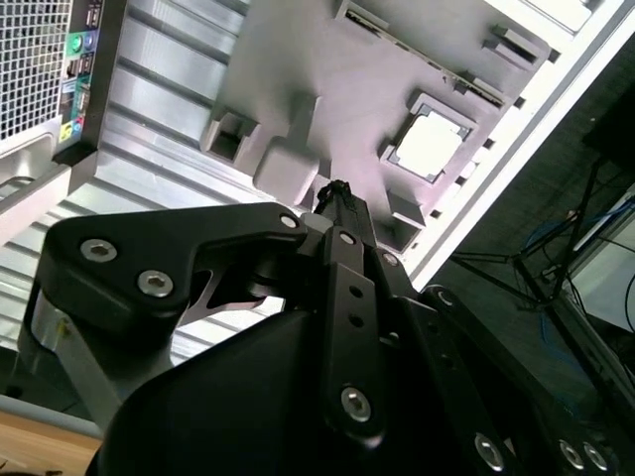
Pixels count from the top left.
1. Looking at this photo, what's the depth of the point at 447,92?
0.315 m.
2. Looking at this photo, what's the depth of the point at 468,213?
0.380 m.
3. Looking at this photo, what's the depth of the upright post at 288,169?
0.206 m.
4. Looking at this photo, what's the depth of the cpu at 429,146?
0.324 m.
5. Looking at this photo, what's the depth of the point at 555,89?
0.318 m.
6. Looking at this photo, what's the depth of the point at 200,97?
0.332 m.
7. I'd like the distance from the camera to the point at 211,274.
0.100 m.
